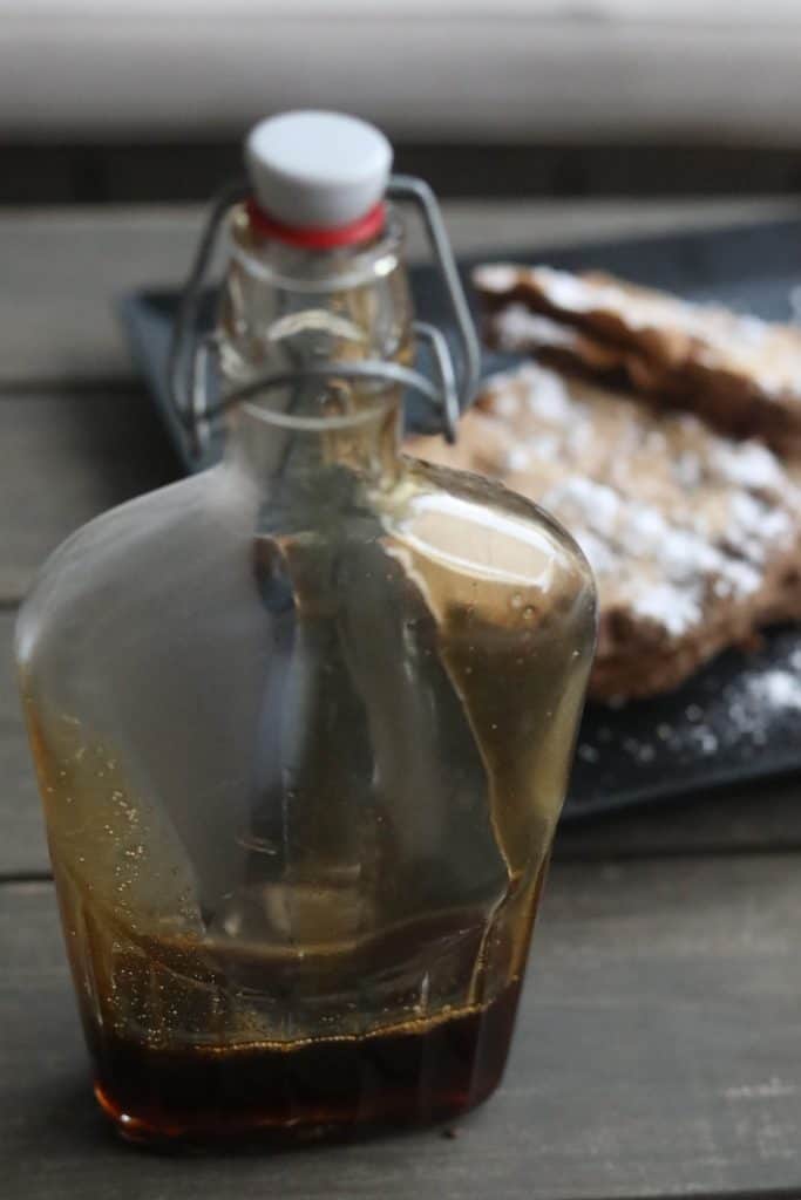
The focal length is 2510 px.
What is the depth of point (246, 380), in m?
0.412
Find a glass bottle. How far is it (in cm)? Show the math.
Pixel: (305, 737)
Endpoints: (277, 1133), (341, 247)
Size in the image = √((341 - 277)² + (1133 - 247)²) = 888 px
Actual size ≈ 16.5 cm
Distance = focal length × actual size / size in the image = 2510 × 16.5 / 888 = 46.6 cm
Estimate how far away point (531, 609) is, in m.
0.455
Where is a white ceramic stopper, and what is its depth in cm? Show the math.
Pixel: (317, 168)
Endpoints: (246, 163), (388, 171)
Size in the image = √((388 - 246)² + (171 - 163)²) = 142 px
Actual size ≈ 2.2 cm
Distance = focal length × actual size / size in the image = 2510 × 2.2 / 142 = 38.9 cm
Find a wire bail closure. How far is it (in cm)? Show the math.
Pixel: (205, 346)
Endpoints: (169, 353), (469, 316)
Size in the image = √((469 - 169)² + (353 - 316)²) = 302 px
Actual size ≈ 5.4 cm
Distance = focal length × actual size / size in the image = 2510 × 5.4 / 302 = 44.9 cm
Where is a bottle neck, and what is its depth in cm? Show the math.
Pixel: (316, 335)
Endpoints: (306, 249), (318, 482)
Size in the image = √((318 - 306)² + (482 - 249)²) = 233 px
Actual size ≈ 3.8 cm
Distance = focal length × actual size / size in the image = 2510 × 3.8 / 233 = 40.9 cm
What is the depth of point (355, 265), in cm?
39.7
